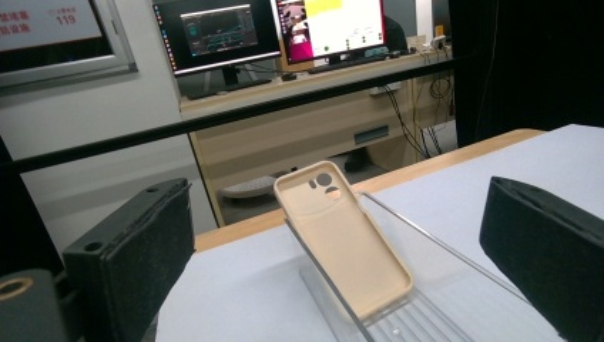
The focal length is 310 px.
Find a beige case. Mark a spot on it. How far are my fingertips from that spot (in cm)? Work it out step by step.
Where the fingertips would meet: pixel (329, 191), depth ≈ 11.4 cm
Beige case: pixel (338, 231), depth ≈ 32.8 cm
Ahead = object depth − fingertip depth = 32.8 − 11.4 = 21.4 cm
Right of the fingertips ≈ 2.8 cm
Down from the fingertips ≈ 5.7 cm
Distance = √(ahead² + right² + down²) = √(21.4² + 2.8² + 5.7²) = 22.3 cm
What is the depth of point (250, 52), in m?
1.739
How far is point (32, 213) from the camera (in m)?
1.045
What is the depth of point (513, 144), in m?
0.643
